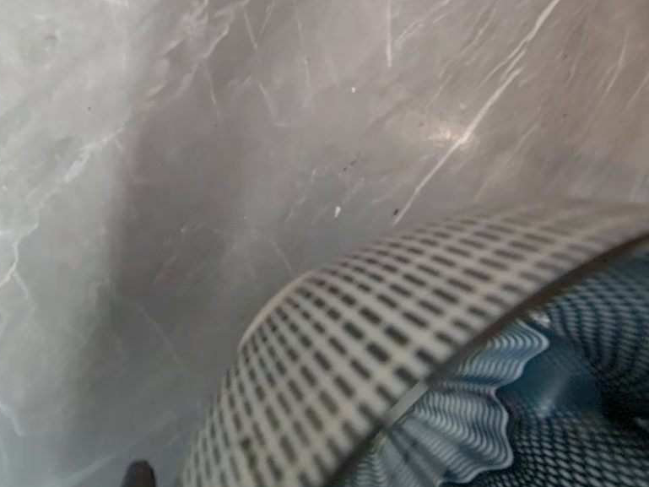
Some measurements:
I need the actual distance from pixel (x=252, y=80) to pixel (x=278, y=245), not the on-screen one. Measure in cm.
About 4.9cm.

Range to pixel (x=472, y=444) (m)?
About 0.140m.

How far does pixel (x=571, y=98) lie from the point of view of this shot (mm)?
About 245mm.

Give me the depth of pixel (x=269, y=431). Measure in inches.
About 2.5in.

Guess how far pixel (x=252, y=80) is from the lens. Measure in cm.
About 15.7cm.

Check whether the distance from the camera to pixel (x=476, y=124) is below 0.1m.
No.

